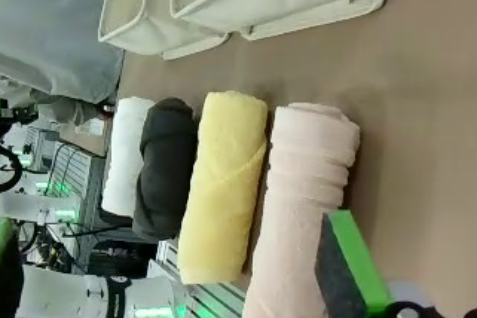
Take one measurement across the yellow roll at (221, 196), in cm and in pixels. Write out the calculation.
True span ≈ 21.8 cm
Edges: (206, 282), (240, 93)
Apparent span = sqrt((240 - 206)^2 + (282 - 93)^2) = 192 px
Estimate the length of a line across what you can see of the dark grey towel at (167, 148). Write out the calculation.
True span ≈ 21.3 cm
Edges: (159, 240), (172, 98)
Apparent span = sqrt((172 - 159)^2 + (240 - 98)^2) = 143 px
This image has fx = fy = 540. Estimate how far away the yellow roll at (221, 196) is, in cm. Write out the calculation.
Distance from the camera = focal length * true span / apparent span = 540 * 21.8 / 192 = 61.3 cm
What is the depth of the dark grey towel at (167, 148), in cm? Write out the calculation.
Distance from the camera = focal length * true span / apparent span = 540 * 21.3 / 143 = 80.4 cm
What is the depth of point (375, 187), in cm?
44.6
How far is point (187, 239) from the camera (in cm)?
60.2
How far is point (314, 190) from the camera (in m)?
0.443
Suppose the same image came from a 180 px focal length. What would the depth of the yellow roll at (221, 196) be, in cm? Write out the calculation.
Distance from the camera = focal length * true span / apparent span = 180 * 21.8 / 192 = 20.4 cm
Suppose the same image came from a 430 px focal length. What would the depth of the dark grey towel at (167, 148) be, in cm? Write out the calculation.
Distance from the camera = focal length * true span / apparent span = 430 * 21.3 / 143 = 64.0 cm
